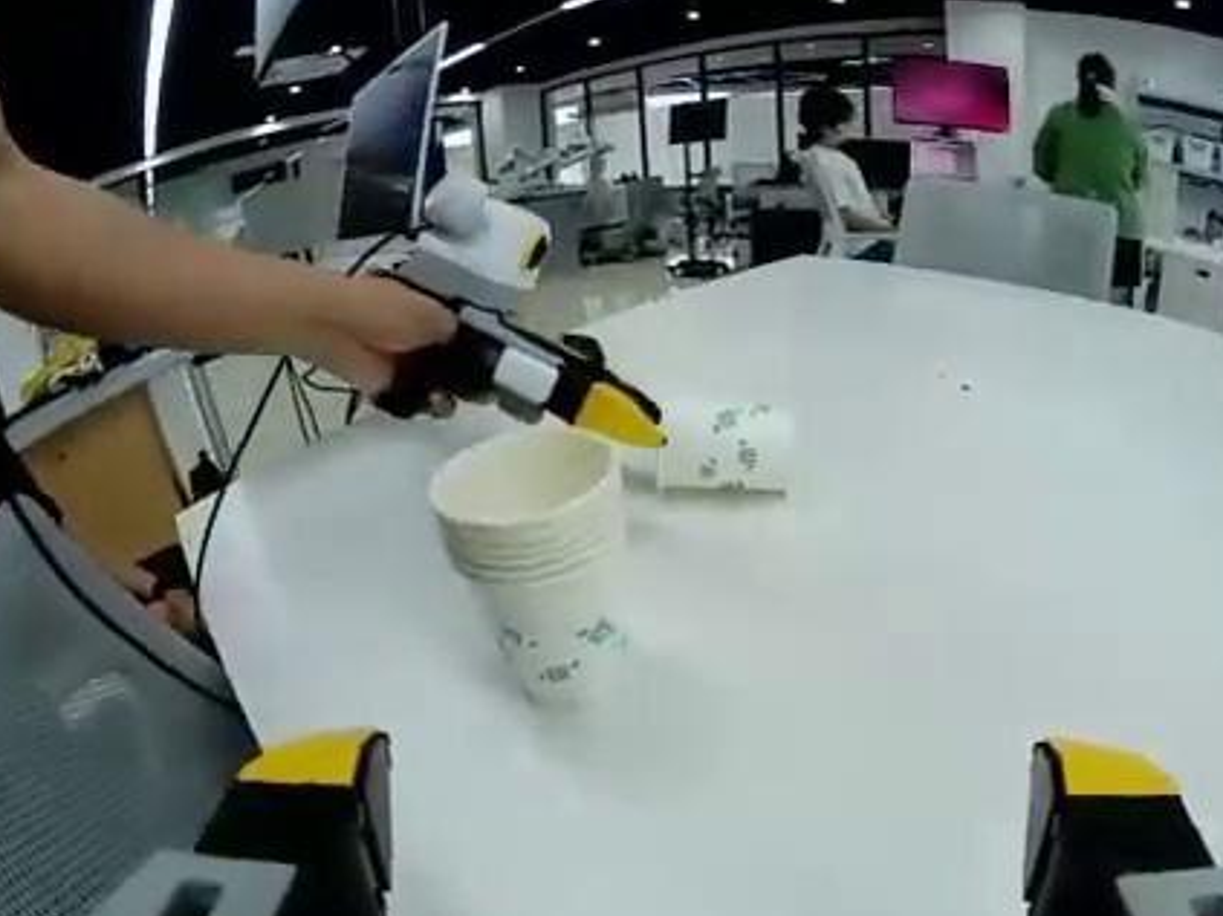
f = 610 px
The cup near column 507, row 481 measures 58 millimetres across.
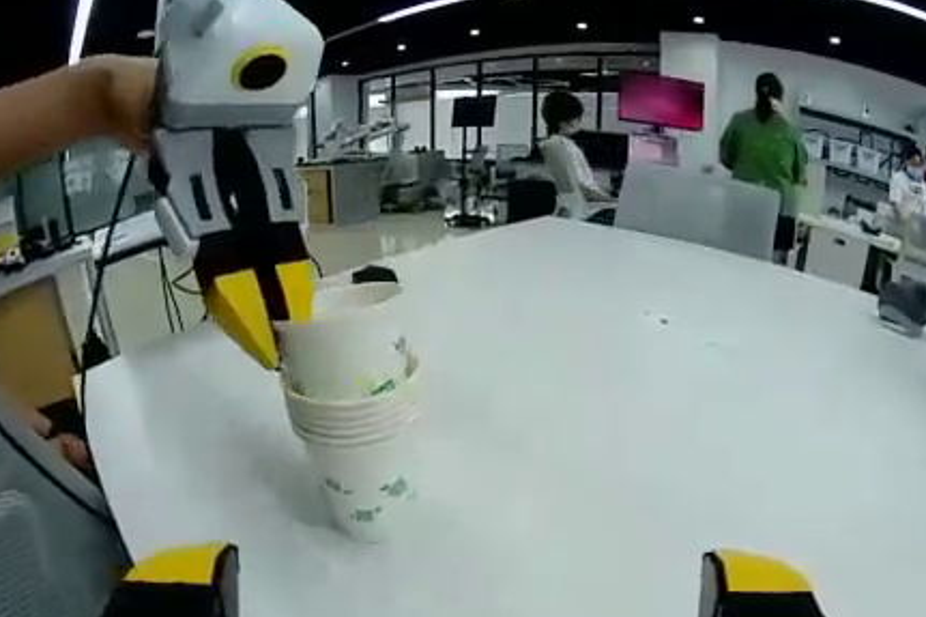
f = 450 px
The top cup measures 56 millimetres across.
